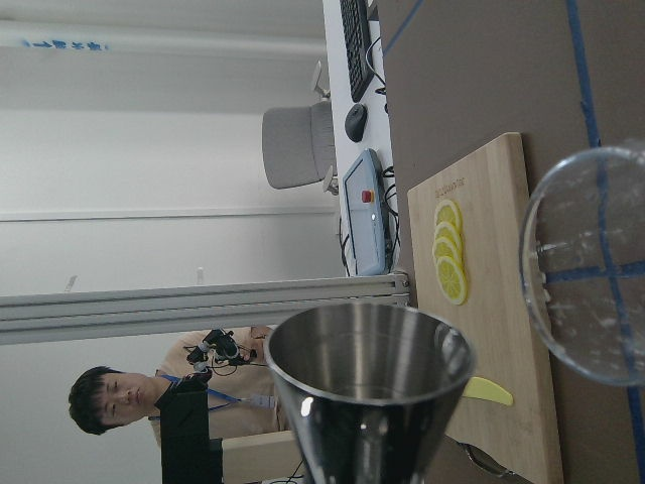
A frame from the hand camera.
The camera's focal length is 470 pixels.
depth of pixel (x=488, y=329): 19 in
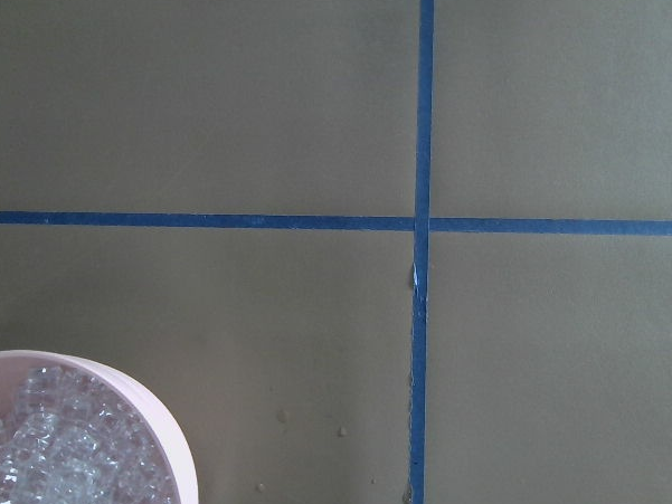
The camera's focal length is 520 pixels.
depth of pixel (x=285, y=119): 15 in
